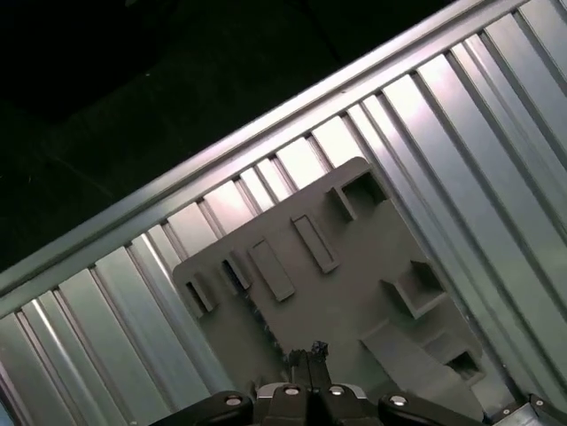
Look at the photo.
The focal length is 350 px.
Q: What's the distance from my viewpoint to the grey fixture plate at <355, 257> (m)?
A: Roughly 0.32 m
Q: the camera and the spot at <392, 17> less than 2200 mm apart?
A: Yes
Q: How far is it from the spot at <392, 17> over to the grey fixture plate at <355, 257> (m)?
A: Roughly 1.09 m
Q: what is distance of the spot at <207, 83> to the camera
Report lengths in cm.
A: Roughly 111 cm
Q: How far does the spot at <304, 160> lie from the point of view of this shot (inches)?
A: Roughly 13 in
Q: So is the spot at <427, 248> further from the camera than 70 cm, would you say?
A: No
